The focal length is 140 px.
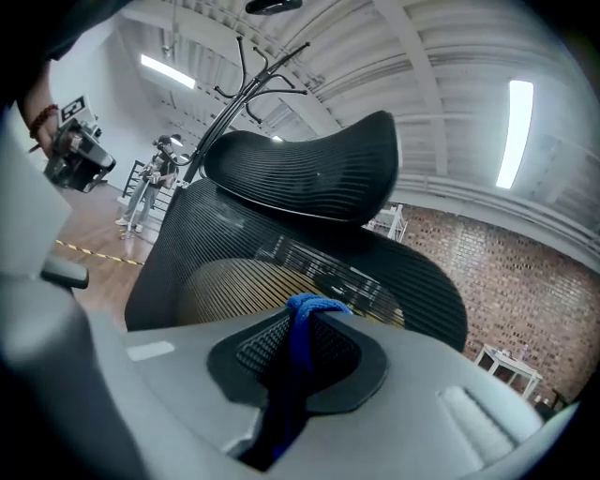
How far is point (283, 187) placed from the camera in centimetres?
16.7

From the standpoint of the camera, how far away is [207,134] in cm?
36.9

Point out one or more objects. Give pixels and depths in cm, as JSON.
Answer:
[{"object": "blue cloth", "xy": [296, 352], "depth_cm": 9.3}]

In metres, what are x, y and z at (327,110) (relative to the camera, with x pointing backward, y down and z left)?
(-1.822, -2.080, -0.421)

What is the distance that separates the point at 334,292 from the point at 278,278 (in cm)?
5.7

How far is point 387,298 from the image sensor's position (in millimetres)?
93

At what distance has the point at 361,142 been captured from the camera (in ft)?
0.36

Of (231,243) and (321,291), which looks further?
(231,243)

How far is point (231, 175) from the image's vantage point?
0.797ft

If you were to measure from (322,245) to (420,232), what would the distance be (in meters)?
2.68

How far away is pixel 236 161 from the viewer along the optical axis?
0.25 metres

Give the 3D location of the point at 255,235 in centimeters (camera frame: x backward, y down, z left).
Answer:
(-17.3, -0.3, 5.8)

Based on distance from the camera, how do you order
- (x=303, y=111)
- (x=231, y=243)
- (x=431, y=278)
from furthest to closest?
(x=303, y=111)
(x=231, y=243)
(x=431, y=278)

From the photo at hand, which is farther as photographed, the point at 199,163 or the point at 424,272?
the point at 199,163

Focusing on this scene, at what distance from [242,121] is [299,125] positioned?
154.8 cm

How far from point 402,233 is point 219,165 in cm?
269.3

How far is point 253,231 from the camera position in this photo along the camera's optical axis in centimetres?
17.8

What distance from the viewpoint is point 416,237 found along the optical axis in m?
1.99
